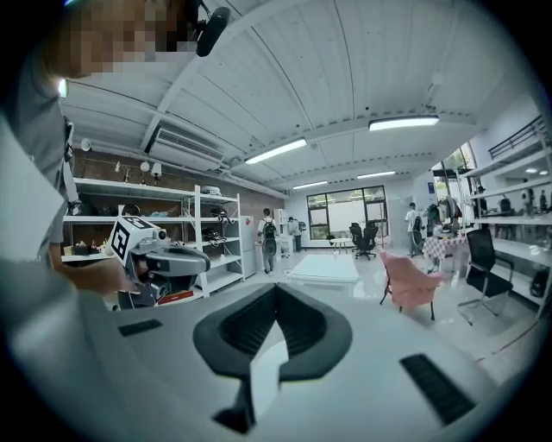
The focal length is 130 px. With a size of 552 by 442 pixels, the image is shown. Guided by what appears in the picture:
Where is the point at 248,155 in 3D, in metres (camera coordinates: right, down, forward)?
(-0.602, -1.348, 2.595)

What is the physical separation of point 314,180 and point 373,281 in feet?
11.279

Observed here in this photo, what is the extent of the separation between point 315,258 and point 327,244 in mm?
4056

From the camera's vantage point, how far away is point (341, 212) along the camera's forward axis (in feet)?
16.593

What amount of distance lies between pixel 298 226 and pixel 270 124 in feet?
13.676

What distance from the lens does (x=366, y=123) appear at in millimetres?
1485

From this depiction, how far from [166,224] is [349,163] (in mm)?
4599

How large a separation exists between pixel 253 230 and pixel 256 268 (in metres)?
0.959

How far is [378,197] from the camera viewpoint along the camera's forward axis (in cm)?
439.5

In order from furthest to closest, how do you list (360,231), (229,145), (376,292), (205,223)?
(360,231)
(205,223)
(229,145)
(376,292)

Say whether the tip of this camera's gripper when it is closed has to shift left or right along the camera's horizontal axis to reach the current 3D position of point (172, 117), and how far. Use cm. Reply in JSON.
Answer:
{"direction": "left", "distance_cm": 140.9}

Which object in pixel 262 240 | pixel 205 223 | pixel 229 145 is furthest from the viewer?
pixel 262 240

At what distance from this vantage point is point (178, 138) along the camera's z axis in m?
1.469

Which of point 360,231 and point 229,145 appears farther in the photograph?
point 360,231

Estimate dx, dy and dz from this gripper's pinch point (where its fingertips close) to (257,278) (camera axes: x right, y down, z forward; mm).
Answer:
(-442, 1341, 2723)

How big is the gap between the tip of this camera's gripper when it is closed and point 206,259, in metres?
0.141

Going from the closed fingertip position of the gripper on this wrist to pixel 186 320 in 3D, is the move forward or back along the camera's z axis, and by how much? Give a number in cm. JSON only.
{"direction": "back", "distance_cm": 6.2}

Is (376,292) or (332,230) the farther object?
(332,230)

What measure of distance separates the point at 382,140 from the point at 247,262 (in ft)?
13.279

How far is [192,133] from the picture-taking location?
164.9 cm

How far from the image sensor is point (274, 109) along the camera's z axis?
148.7cm

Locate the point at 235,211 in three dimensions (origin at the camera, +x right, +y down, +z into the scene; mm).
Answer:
(-895, -142, 2753)

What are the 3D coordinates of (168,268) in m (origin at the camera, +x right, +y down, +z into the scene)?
(-0.174, 0.081, 0.164)

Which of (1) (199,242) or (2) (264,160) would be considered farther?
(2) (264,160)

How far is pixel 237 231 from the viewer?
8.977 ft

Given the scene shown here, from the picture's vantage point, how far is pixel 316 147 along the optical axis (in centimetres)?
250.3

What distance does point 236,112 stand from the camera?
147.4cm
